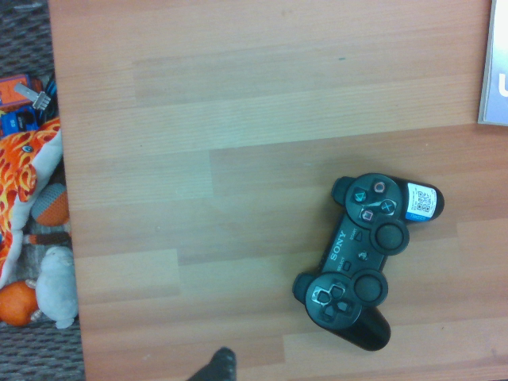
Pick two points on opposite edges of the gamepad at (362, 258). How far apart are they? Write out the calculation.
Physical size ≈ 12.5 cm
Edges: (332, 332), (396, 178)
Size in pixels = √((396 − 332)² + (332 − 178)²) = 167 px
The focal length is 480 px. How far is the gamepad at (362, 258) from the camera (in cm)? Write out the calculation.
Distance = focal length × physical size / size in pixels = 480 × 12.5 / 167 = 35.9 cm
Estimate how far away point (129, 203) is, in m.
0.402
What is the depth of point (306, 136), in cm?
39.8
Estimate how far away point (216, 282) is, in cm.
40.1
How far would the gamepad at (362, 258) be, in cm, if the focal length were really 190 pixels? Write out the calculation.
Distance = focal length × physical size / size in pixels = 190 × 12.5 / 167 = 14.2 cm
